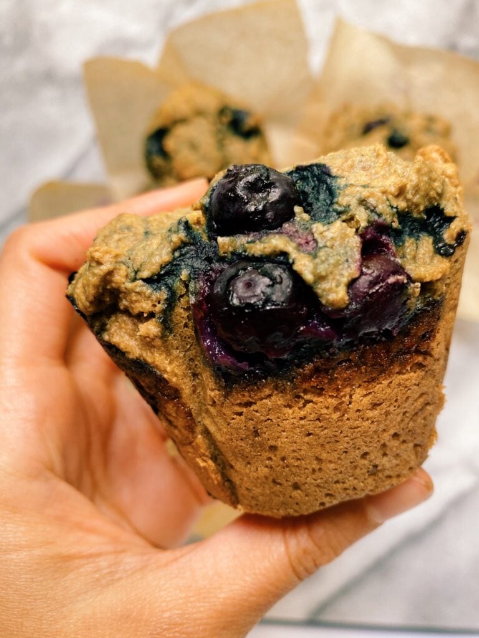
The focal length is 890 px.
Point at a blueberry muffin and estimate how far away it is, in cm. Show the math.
Location: (291, 323)
Edges: (144, 394), (467, 237)
Span in pixels = √((467 - 144)² + (394 - 237)²) = 359 px
True span ≈ 7.0 cm
Distance = focal length × true span / span in pixels = 890 × 7.0 / 359 = 17.4 cm
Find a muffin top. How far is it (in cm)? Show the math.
Location: (288, 257)
Edges: (71, 298), (467, 221)
Span in pixels = √((467 - 71)² + (298 - 221)²) = 403 px
True span ≈ 7.6 cm
Distance = focal length × true span / span in pixels = 890 × 7.6 / 403 = 16.8 cm
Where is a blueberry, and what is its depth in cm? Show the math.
Location: (259, 307)
Edges: (215, 281), (299, 329)
Span in pixels = √((299 - 215)² + (329 - 281)²) = 97 px
True span ≈ 1.8 cm
Distance = focal length × true span / span in pixels = 890 × 1.8 / 97 = 16.5 cm
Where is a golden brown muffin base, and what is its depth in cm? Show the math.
Location: (311, 417)
Edges: (178, 447), (441, 389)
Span in pixels = √((441 - 178)² + (447 - 389)²) = 269 px
True span ≈ 5.6 cm
Distance = focal length × true span / span in pixels = 890 × 5.6 / 269 = 18.5 cm
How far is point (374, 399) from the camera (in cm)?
17.8
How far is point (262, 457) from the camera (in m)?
0.186
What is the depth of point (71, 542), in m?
0.204
